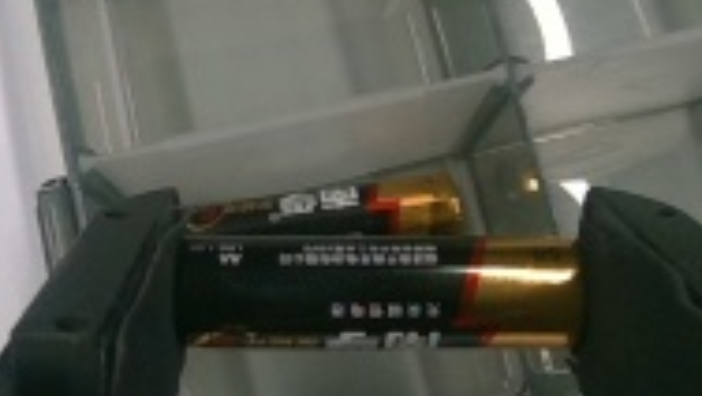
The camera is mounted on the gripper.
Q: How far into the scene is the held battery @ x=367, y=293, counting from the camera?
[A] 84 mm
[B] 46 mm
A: [A]
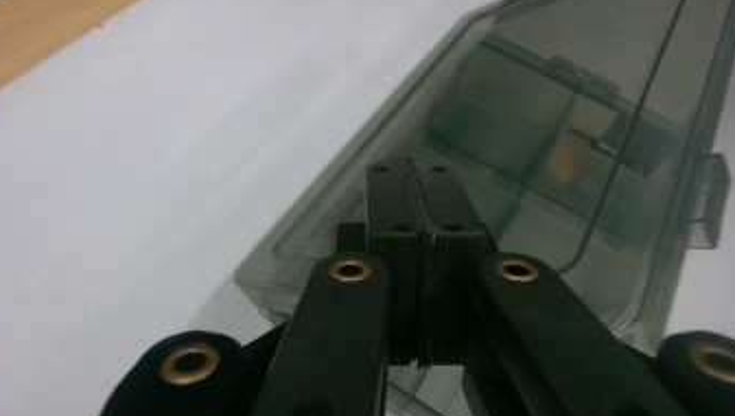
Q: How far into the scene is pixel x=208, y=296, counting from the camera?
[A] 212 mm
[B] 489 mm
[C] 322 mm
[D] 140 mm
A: [A]
